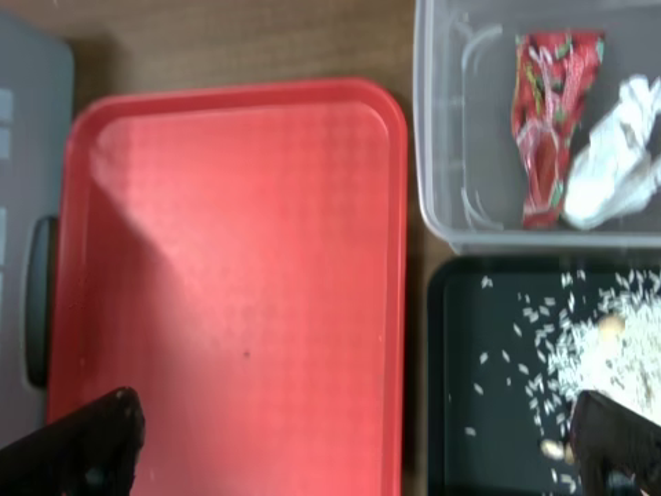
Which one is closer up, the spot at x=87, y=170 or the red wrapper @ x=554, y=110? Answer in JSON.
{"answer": "red wrapper @ x=554, y=110"}
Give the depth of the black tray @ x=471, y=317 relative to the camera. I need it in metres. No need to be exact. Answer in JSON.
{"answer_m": 0.31}
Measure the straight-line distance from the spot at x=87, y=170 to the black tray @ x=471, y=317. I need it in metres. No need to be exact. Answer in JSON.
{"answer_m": 0.35}
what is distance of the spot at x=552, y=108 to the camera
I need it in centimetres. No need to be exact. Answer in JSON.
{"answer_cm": 29}
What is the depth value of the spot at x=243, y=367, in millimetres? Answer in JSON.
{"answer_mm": 352}
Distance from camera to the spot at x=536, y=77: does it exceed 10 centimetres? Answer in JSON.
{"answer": true}
